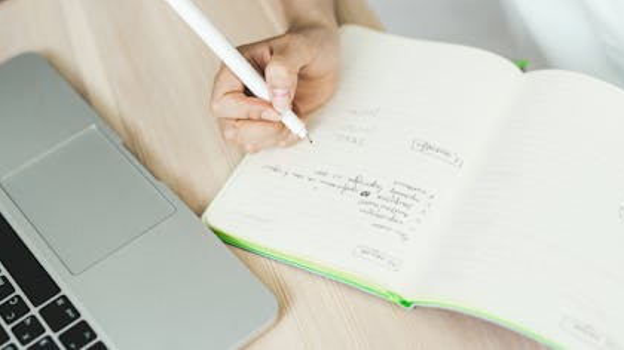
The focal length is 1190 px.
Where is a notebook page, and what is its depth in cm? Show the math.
Location: (372, 159)
Edges: (262, 245), (494, 55)
Size in pixels = sqrt((494 - 262)^2 + (245 - 55)^2) = 300 px
Real size ≈ 19.2 cm
Distance from the camera = focal length * real size / size in pixels = 1190 * 19.2 / 300 = 76.2 cm
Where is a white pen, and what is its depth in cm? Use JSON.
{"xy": [226, 52], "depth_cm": 76.1}
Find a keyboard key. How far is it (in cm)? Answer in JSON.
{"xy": [15, 255], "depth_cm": 73.7}
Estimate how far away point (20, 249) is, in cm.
74.0
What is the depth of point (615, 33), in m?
0.848
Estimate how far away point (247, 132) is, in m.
0.779
